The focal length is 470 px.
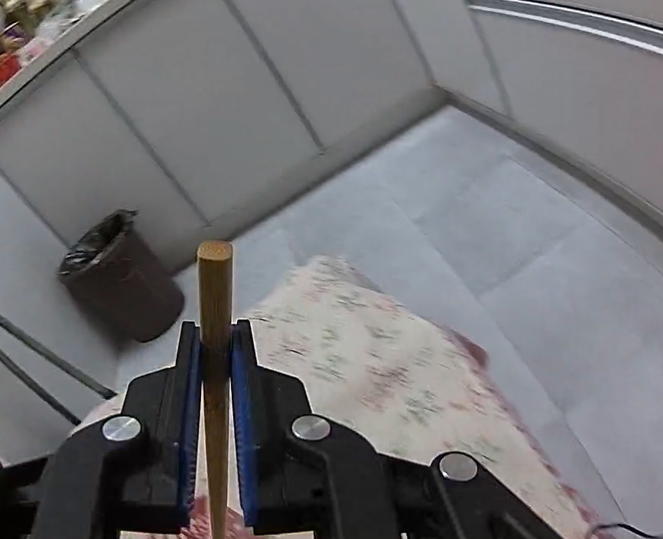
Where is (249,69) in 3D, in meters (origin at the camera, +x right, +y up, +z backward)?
(-0.201, 0.526, -1.151)

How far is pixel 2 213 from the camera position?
101.4 centimetres

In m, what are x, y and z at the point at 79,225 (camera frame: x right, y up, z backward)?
(-0.738, 0.123, -1.248)

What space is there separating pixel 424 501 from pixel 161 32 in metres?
1.224

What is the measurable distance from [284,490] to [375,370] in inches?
18.10

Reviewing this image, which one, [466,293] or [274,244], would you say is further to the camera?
[274,244]

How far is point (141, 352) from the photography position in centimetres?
122.5

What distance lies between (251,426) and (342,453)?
18 millimetres

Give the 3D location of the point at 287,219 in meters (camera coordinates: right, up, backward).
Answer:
(-0.130, 0.147, -1.379)

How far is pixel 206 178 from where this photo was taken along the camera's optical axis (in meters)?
1.287

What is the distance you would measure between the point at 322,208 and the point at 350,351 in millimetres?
815

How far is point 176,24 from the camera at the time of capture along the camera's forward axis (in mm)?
1027

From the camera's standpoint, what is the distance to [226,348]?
11.4 centimetres

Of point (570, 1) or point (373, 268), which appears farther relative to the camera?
point (373, 268)

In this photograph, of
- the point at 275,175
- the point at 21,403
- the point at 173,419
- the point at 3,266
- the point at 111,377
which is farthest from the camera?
the point at 275,175

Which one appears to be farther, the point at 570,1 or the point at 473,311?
the point at 473,311

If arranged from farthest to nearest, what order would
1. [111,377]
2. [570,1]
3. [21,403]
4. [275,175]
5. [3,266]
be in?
1. [275,175]
2. [111,377]
3. [3,266]
4. [21,403]
5. [570,1]

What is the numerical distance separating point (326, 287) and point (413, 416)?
0.817 feet

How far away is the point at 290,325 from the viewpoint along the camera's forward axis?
2.066 feet

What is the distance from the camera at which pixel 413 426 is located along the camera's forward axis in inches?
18.16

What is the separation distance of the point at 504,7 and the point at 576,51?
0.181 metres

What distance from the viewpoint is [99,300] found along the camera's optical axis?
1.126m

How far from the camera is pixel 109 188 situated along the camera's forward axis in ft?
3.982
